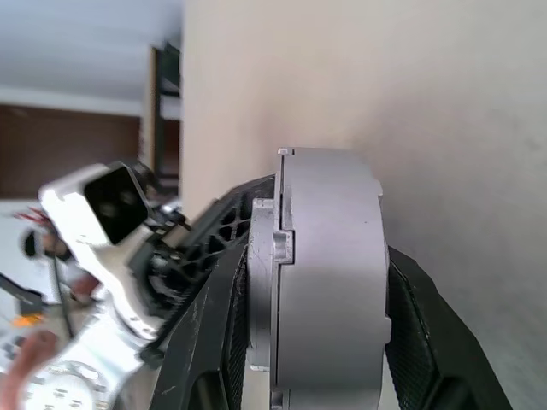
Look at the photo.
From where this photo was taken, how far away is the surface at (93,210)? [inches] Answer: Approximately 6.6 in.
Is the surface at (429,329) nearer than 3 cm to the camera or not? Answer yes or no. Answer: No.
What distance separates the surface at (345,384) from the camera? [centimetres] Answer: Approximately 7.2 cm.
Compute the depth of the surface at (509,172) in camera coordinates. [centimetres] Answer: Approximately 9.6 cm.
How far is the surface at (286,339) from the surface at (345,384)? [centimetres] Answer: Approximately 1.7 cm.
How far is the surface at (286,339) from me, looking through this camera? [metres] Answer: Approximately 0.070 m.
